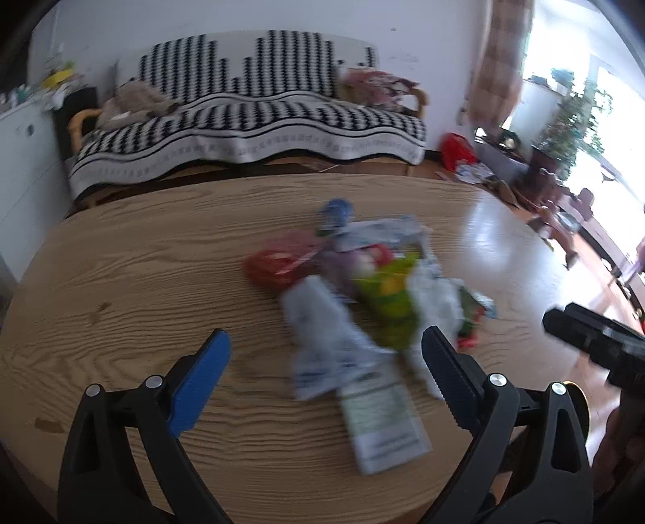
### Find the distance between the point at 314,448 and the camera.
around 0.16 m

### For the log: distance between the point at 414,200 and the point at 314,448?
around 0.47 m

### I want to know how far the point at 230,174 is from the camera.
around 0.89 m

